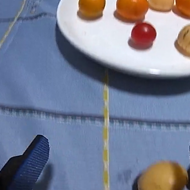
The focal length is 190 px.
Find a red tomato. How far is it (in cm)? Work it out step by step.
Position in the image: (143, 34)
Endpoints: (142, 47), (144, 22)
Size in the image = √((144 - 142)² + (47 - 22)²) = 25 px
Actual size ≈ 3.0 cm
Distance = focal length · actual size / size in the image = 190 · 3.0 / 25 = 22.8 cm
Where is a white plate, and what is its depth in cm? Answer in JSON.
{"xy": [97, 40], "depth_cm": 23.7}
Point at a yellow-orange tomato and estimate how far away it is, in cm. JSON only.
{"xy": [92, 4], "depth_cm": 24.3}
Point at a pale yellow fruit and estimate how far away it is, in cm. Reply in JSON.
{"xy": [162, 186], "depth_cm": 12.0}
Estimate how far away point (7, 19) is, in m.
0.28
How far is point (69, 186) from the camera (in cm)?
14.6
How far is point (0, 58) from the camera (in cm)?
22.3
